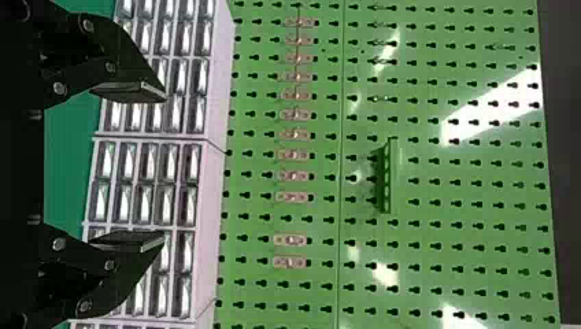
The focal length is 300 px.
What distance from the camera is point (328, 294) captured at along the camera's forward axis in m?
0.67

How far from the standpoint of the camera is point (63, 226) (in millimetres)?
504

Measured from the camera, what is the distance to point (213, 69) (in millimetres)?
598

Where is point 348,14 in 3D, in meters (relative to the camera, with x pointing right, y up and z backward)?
(0.148, 0.397, -0.764)

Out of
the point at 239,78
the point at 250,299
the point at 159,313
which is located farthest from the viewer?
the point at 239,78

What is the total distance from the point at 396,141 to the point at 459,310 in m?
0.41

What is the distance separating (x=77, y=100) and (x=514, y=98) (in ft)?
3.15

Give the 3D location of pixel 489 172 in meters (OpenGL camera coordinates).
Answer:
(0.474, -0.011, -0.702)

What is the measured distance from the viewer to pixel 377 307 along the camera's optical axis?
2.178ft

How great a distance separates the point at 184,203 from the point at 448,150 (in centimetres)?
61.1

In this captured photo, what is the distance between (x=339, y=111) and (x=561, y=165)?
606mm

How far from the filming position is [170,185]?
54.7 cm

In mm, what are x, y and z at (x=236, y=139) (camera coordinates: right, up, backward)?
(-135, 69, -724)

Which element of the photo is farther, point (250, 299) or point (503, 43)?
point (503, 43)

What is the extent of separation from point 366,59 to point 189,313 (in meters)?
0.69

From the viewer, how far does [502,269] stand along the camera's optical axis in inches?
27.10

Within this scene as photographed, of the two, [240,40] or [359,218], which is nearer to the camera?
[359,218]

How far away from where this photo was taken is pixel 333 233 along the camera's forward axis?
68.9 centimetres

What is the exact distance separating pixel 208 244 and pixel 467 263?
583 mm

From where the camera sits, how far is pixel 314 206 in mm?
698

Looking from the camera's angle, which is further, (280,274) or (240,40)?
(240,40)

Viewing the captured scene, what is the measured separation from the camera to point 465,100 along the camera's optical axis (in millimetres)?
727

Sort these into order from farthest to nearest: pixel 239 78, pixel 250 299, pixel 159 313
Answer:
pixel 239 78, pixel 250 299, pixel 159 313
